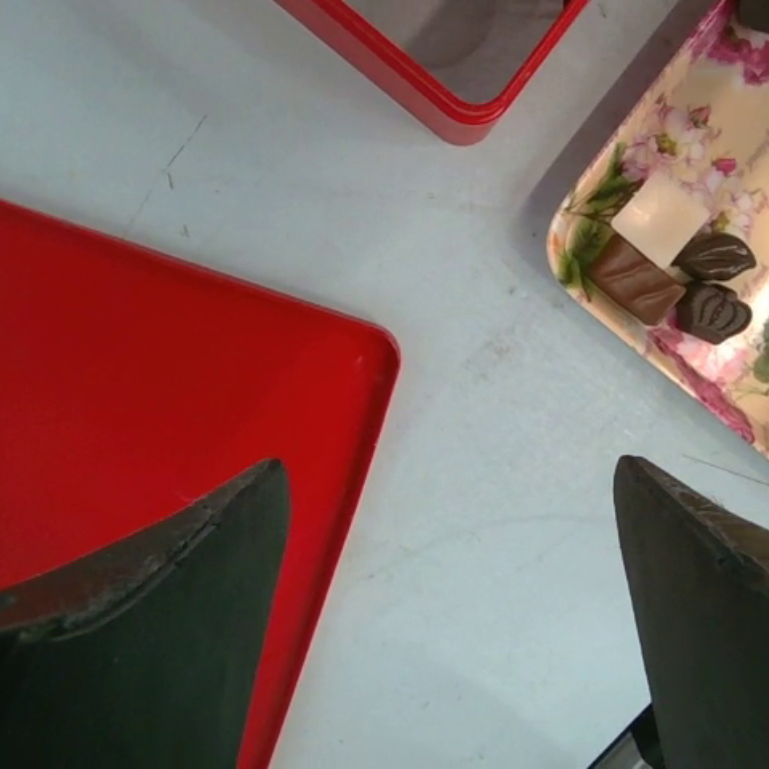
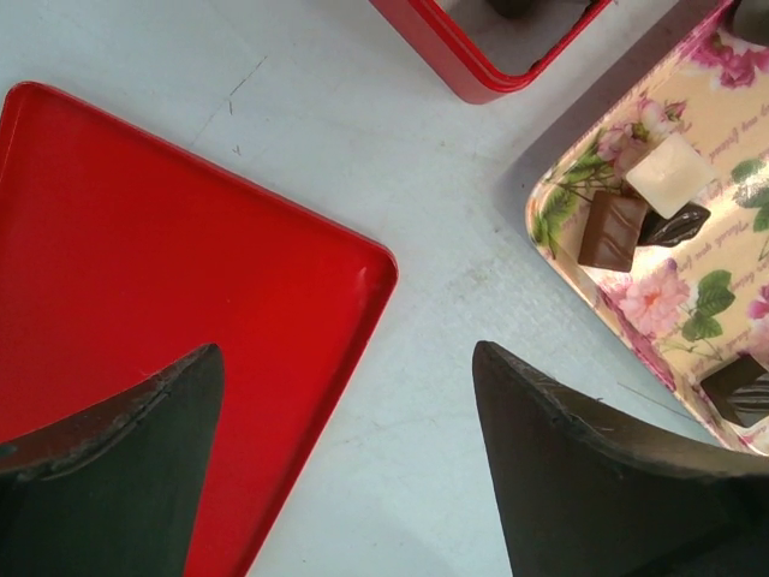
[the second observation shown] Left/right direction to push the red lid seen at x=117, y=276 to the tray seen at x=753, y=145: right.
